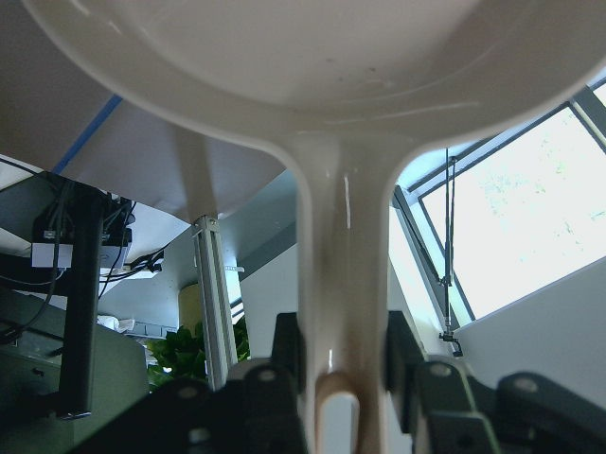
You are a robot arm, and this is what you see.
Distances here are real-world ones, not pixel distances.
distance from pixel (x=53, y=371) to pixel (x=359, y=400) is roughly 0.620 m
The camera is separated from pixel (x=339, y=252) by 0.149 m.
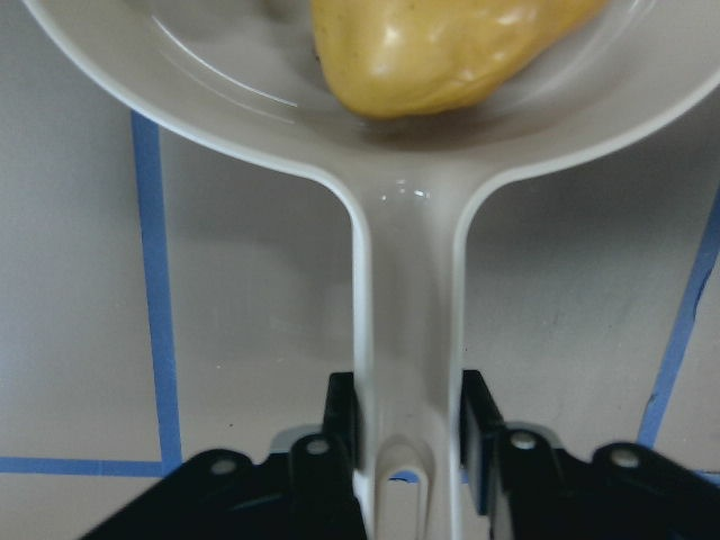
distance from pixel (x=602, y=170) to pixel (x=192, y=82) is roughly 0.161 m
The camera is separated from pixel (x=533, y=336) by 0.243 m.
